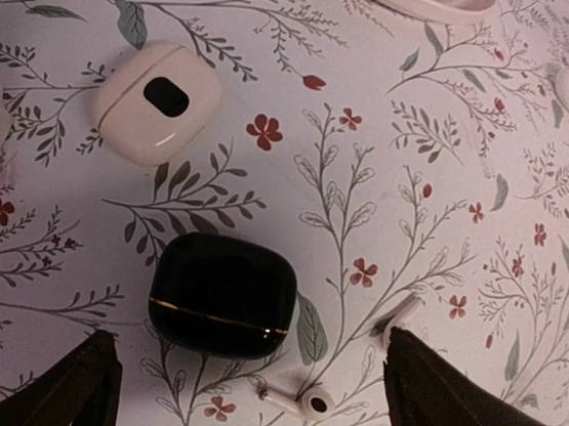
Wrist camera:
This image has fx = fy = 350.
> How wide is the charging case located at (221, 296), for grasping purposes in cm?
5cm
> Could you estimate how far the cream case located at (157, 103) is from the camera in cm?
13cm
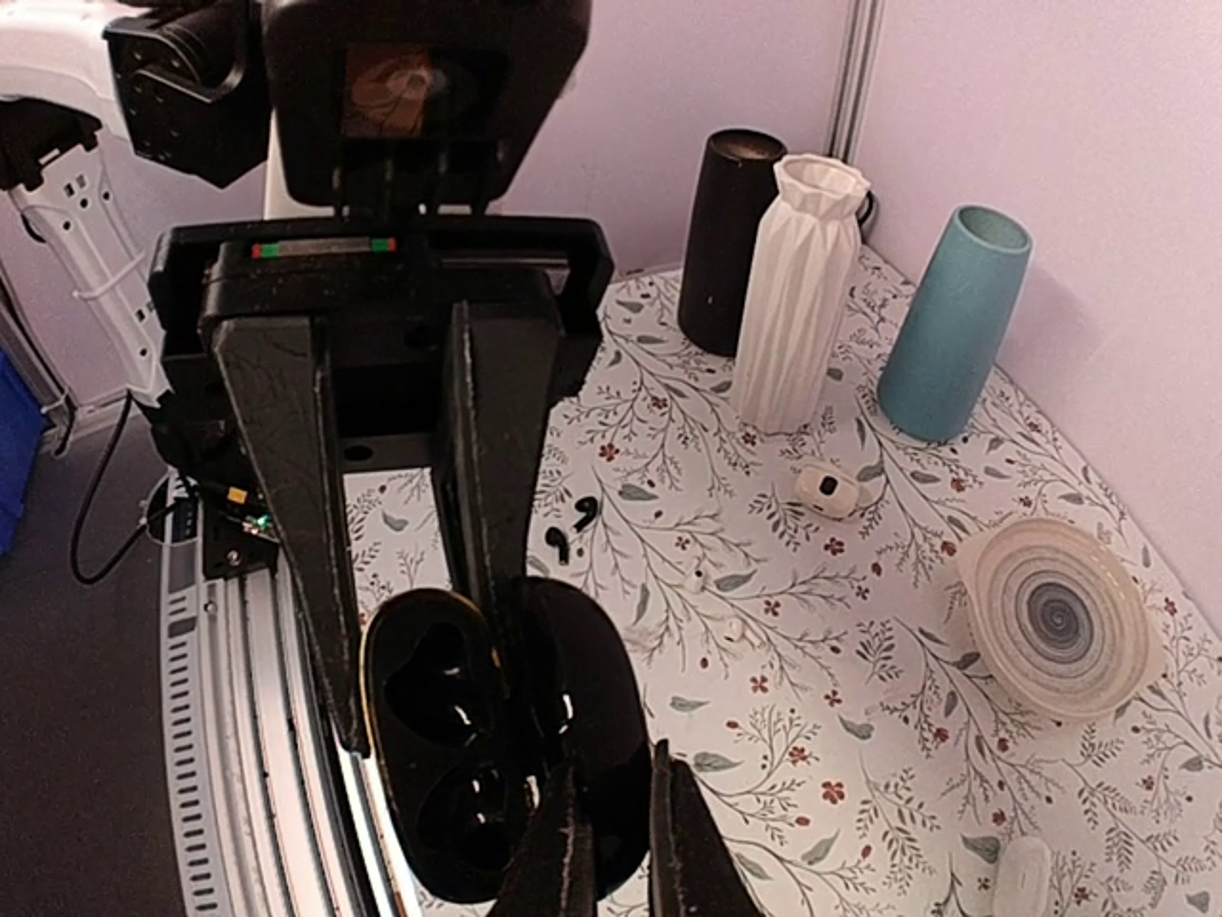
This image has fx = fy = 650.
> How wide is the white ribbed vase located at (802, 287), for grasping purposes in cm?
8cm
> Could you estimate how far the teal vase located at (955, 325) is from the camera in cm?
48cm
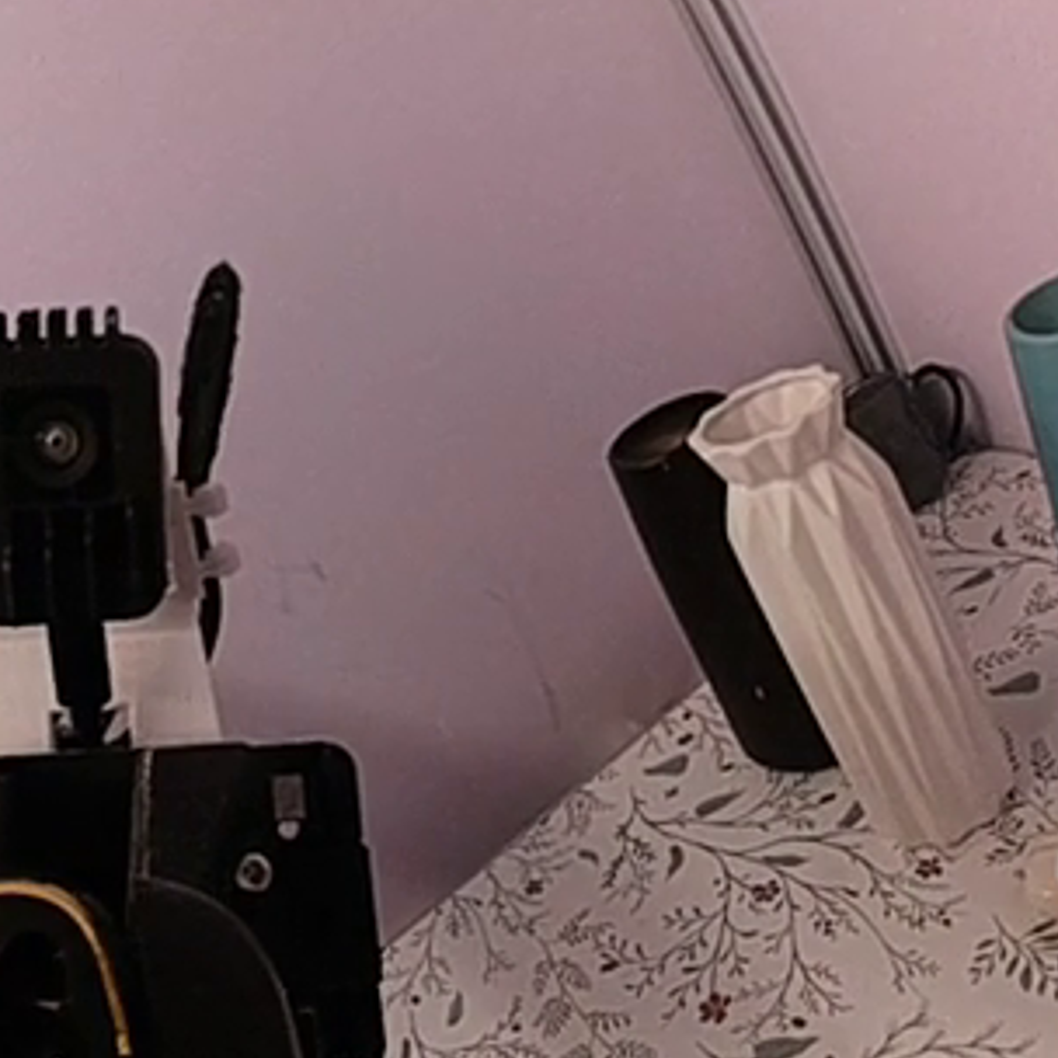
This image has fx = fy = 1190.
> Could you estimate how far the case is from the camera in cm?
11cm
